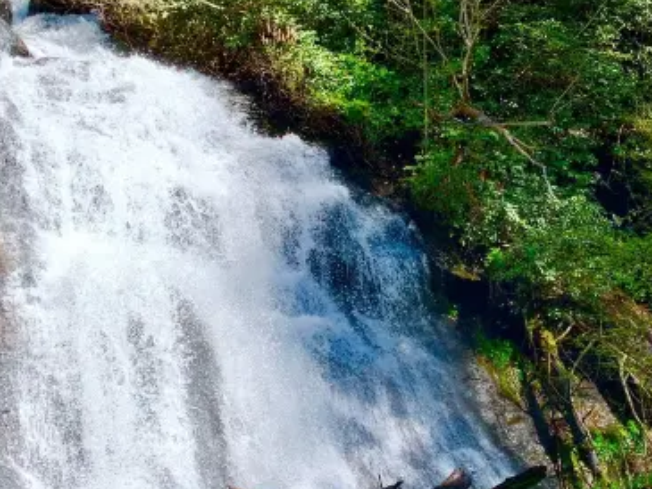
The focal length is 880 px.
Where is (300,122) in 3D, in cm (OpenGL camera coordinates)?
(-34, 185, -1337)

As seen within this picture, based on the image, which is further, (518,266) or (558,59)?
(558,59)

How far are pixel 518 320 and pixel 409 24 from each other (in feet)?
17.3

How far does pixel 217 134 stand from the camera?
41.3 feet

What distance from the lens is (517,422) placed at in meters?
10.4

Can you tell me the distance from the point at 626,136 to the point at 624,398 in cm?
436

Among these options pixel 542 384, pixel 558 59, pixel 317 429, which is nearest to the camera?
pixel 317 429

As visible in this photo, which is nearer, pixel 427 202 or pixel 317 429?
pixel 317 429

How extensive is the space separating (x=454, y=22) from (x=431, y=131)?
203cm

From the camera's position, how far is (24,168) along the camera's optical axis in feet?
33.7

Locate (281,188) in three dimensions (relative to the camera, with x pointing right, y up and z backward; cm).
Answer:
(-56, 74, -1170)

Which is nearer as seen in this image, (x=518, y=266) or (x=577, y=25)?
(x=518, y=266)

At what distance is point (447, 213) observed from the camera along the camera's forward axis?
39.8ft

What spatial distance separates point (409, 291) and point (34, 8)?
8672 mm

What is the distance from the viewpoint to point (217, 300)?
9.80 meters

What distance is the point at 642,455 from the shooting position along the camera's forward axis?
10035mm

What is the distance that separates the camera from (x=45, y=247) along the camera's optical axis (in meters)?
9.49

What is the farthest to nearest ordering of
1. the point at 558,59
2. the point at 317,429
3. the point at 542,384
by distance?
the point at 558,59
the point at 542,384
the point at 317,429

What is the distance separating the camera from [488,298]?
11.7m

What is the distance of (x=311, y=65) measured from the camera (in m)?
13.8

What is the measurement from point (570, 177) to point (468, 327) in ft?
9.78

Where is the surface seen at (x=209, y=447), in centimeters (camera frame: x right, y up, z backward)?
(-107, -191, -834)

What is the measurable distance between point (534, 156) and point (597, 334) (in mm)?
3266
